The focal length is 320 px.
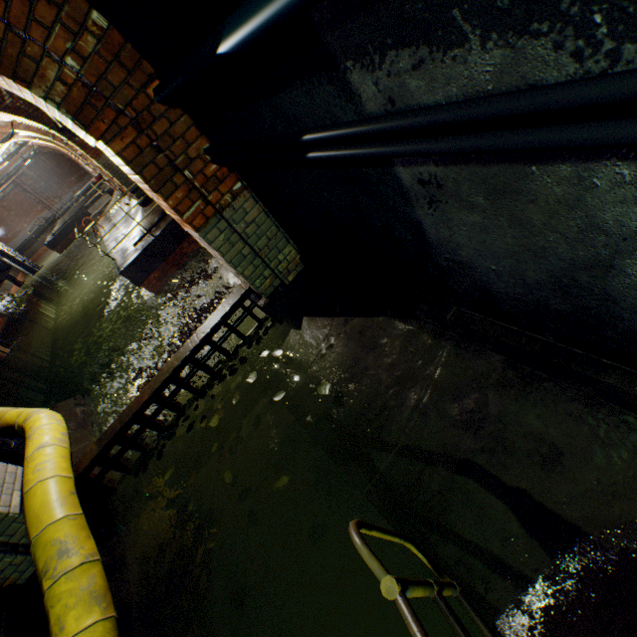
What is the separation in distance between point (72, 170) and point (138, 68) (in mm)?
35184

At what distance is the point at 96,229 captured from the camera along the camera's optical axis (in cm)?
2908

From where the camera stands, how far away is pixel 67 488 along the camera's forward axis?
3.21 meters

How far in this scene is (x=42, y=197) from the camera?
27.9 metres

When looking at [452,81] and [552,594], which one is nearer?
[452,81]

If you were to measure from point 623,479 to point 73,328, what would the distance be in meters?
32.8

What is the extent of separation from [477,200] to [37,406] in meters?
24.1

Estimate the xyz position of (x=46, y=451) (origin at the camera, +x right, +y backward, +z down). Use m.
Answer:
(-2.99, -3.50, 1.46)

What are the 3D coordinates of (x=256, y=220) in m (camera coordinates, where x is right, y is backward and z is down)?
(-0.64, -3.29, -1.01)

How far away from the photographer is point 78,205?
29.1 m

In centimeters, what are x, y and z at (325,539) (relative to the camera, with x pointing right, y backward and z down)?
(6, -252, 175)

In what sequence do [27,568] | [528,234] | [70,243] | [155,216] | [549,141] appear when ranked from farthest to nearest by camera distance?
[70,243] → [155,216] → [27,568] → [528,234] → [549,141]

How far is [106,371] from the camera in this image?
1902cm

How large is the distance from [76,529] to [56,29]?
3.93 meters

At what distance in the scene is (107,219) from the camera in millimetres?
16891

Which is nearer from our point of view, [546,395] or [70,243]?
[546,395]

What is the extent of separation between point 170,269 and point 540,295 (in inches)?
423

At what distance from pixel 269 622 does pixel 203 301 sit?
4.55m

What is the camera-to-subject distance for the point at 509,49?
33.4 inches

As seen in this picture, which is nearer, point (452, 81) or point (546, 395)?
point (452, 81)

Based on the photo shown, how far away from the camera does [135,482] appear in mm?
3885

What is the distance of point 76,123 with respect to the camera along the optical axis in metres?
2.37

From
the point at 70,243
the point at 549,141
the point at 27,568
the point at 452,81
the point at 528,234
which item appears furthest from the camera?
the point at 70,243
